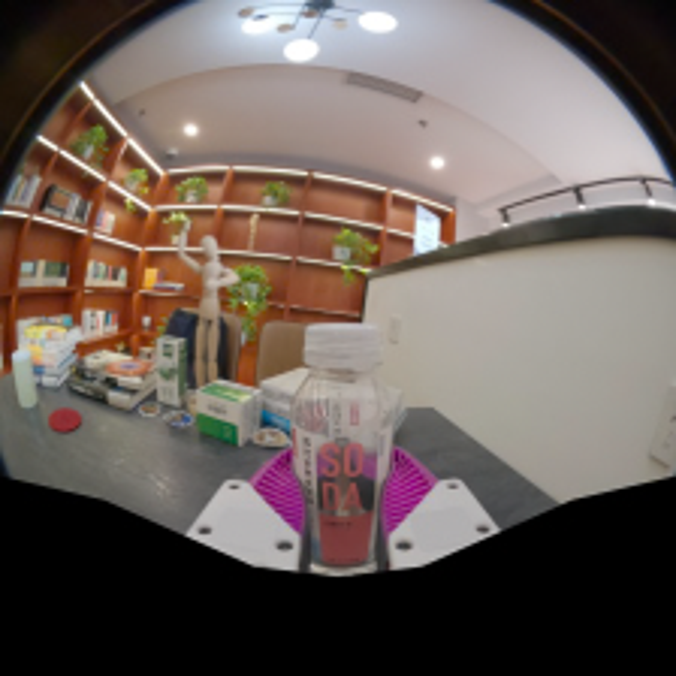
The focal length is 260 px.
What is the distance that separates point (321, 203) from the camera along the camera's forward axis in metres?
2.353

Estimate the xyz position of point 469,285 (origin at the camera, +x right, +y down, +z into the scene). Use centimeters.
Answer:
(30.0, -11.9, 55.1)

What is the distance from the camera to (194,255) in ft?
7.235

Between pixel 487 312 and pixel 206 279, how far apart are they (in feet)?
1.772

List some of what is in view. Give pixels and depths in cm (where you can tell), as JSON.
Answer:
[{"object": "ceiling light", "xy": [300, 49]}, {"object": "taller white carton", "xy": [170, 369], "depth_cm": 41.4}, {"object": "green-and-white box", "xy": [224, 414], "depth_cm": 34.7}, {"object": "tall white counter", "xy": [559, 348], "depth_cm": 29.2}, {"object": "white bottle", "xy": [28, 378]}]

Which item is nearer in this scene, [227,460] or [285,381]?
[227,460]

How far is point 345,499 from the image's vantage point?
96 mm

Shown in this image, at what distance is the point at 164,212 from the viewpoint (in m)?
2.059

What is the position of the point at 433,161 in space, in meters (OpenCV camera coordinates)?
(0.820, -1.539, 1.828)

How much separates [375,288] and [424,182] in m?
1.798

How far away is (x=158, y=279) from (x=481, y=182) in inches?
129.30

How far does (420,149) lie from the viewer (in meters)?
1.693

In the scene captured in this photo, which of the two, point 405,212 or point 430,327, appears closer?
point 430,327

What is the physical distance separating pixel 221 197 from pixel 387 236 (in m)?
1.656

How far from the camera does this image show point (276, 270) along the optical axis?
92.52 inches

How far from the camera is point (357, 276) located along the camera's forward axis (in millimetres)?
2474

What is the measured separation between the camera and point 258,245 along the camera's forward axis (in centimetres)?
228.7

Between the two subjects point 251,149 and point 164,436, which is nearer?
point 164,436
